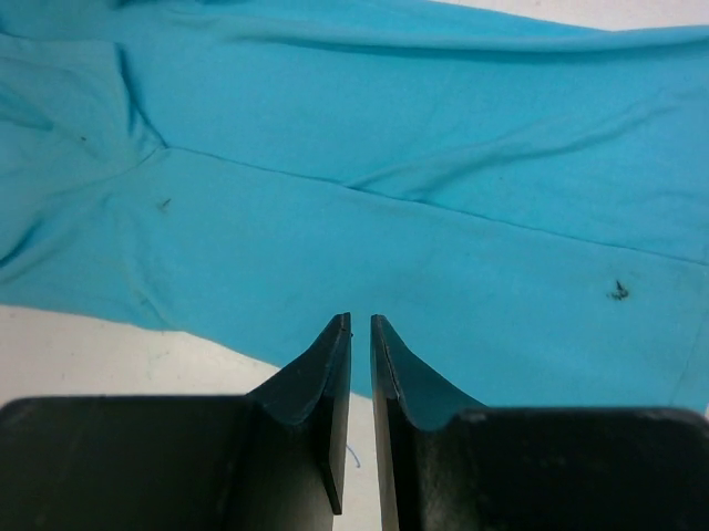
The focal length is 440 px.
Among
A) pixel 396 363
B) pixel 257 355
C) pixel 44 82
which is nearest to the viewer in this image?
pixel 396 363

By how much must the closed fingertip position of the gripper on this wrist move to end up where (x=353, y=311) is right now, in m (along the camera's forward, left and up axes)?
(0.149, 0.005, -0.009)

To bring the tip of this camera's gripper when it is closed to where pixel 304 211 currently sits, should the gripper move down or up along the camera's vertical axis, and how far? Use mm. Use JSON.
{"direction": "up", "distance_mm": 60}

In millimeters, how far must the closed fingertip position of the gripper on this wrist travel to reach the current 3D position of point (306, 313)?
160

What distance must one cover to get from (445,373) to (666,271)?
149 millimetres

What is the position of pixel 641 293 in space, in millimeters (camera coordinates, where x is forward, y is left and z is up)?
(266, -172, -13)

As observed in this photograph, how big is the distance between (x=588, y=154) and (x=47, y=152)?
399 millimetres

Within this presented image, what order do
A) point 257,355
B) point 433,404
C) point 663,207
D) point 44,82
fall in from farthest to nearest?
point 44,82, point 257,355, point 663,207, point 433,404

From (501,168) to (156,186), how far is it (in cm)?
24.7

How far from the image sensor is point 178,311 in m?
0.318

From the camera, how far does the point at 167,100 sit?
32.2 centimetres

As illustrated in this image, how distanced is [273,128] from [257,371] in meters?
0.174

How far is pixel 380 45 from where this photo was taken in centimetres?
29.1

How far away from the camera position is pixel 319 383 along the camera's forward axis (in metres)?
0.088

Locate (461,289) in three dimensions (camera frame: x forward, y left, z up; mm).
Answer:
(285, -64, -11)

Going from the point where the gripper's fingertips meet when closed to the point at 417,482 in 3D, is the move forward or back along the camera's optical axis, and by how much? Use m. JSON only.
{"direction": "back", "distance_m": 0.095}

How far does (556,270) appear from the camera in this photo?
27.5 cm

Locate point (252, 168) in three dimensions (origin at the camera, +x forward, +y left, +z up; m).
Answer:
(0.309, 0.079, 0.074)

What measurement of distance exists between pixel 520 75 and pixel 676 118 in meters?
0.096

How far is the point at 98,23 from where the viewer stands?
13.01 inches

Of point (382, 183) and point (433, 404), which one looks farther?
point (382, 183)

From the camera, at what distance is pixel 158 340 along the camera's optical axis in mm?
332

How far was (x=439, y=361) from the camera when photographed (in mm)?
289

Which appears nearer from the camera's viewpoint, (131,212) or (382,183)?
(382,183)

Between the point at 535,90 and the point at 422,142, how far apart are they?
3.03 inches

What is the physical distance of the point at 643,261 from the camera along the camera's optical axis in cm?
26.5

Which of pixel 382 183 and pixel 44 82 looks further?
pixel 44 82
